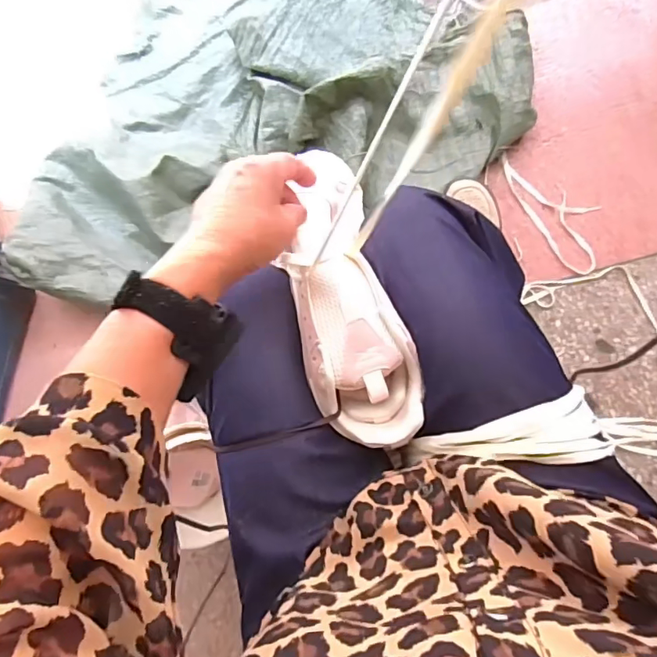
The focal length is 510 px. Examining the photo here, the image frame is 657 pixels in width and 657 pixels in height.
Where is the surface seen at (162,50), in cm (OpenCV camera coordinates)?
(-34.1, -57.0, 104.1)

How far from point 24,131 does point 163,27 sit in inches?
44.77

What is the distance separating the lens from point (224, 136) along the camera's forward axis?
0.98m

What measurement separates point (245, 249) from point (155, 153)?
76.0cm

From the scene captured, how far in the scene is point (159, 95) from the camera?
1007mm

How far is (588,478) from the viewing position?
39.1 cm

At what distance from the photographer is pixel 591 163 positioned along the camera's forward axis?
2.949 ft

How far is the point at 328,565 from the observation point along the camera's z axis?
1.195ft

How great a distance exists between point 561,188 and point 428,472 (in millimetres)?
711

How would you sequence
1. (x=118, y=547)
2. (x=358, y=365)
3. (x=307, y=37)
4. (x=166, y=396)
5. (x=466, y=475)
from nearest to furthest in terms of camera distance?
(x=118, y=547), (x=166, y=396), (x=466, y=475), (x=358, y=365), (x=307, y=37)

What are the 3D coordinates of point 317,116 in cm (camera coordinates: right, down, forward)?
(-2.1, -38.5, 92.0)

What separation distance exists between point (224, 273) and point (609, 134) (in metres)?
0.87

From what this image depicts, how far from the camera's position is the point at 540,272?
34.99 inches

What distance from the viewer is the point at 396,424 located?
1.441 ft

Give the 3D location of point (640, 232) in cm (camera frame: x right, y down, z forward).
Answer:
(53.3, -16.4, 86.9)

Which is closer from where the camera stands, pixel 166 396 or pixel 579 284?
pixel 166 396

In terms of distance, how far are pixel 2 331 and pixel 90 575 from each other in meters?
0.92

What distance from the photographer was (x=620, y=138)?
893 millimetres

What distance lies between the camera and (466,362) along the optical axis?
41.6 cm

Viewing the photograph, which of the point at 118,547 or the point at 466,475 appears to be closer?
the point at 118,547

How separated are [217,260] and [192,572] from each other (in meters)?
0.81

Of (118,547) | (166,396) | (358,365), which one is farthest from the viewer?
(358,365)

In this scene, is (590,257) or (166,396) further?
(590,257)
